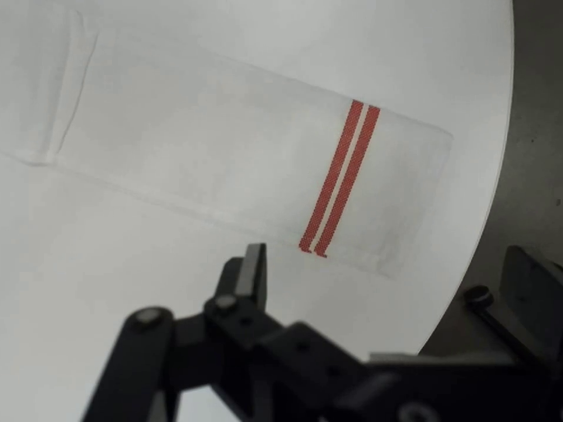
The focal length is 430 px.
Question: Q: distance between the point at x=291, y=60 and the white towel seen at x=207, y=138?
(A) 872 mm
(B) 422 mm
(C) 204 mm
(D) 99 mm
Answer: D

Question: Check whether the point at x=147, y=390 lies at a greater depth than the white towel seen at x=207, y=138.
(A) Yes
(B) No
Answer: B

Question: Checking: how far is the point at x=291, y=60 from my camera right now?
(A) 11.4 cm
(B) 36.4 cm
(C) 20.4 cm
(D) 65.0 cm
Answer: B

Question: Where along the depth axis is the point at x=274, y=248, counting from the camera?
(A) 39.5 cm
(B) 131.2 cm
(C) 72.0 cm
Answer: A

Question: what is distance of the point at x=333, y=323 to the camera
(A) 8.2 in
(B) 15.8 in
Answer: B

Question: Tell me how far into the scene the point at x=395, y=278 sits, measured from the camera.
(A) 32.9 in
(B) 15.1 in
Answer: B

